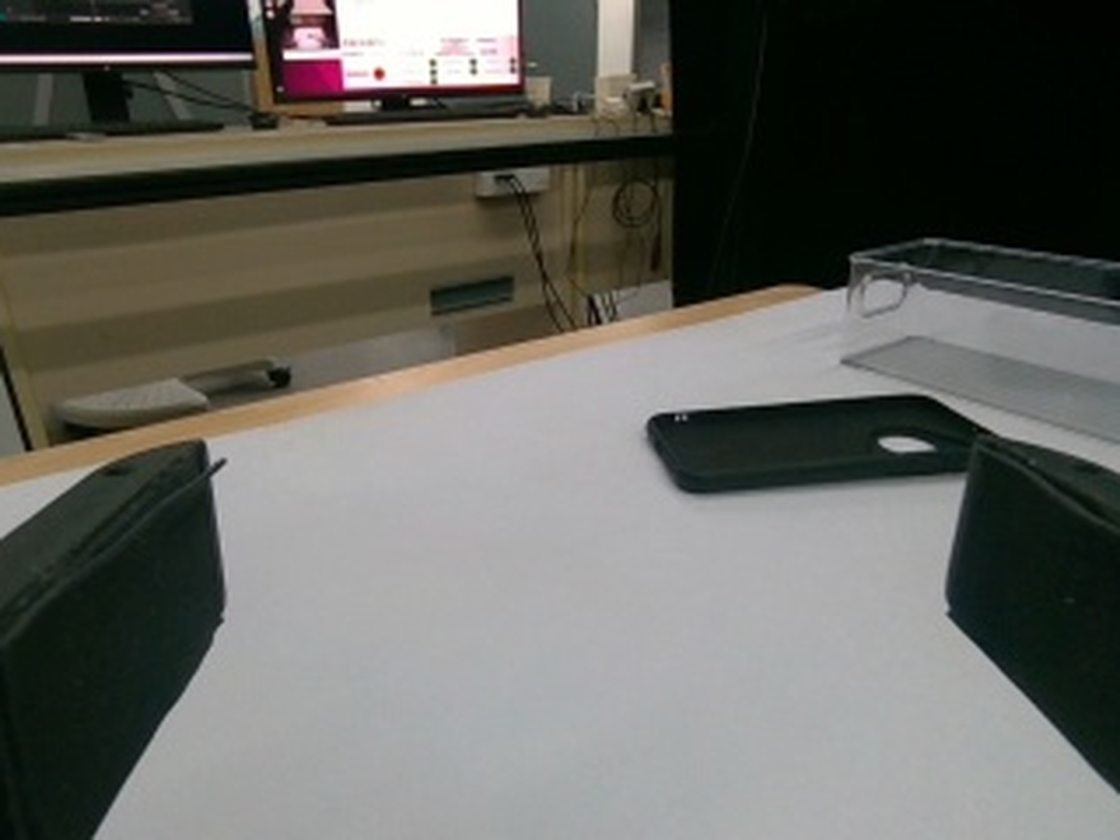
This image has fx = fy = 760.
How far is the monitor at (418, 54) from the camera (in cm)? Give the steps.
True span ≈ 59.7 cm
Endpoints: (267, 54), (519, 54)
Span in the image = 519 − 267 = 252 px
Distance = focal length × true span ÷ span in the image = 760 × 59.7 ÷ 252 = 180.0 cm
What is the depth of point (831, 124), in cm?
133.8
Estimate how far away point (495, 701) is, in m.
0.240
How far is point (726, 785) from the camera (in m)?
0.207
